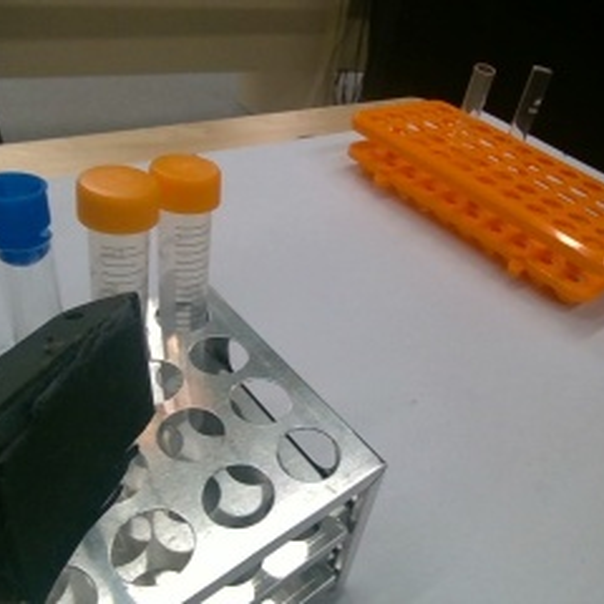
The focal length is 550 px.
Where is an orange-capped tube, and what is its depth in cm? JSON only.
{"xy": [187, 174], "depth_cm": 15.8}
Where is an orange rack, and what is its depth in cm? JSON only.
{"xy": [570, 232], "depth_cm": 36.1}
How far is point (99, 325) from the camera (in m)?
0.076
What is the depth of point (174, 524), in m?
0.133
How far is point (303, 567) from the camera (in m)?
0.163
